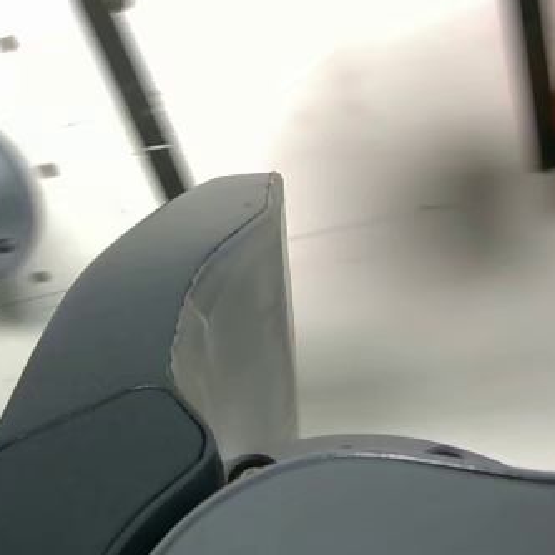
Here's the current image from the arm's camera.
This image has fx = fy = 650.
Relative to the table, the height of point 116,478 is 27 cm.
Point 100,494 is 27 cm above the table.
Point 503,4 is 0 cm above the table.
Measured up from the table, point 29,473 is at 26 cm.
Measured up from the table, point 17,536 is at 27 cm.
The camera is 31 cm above the table.
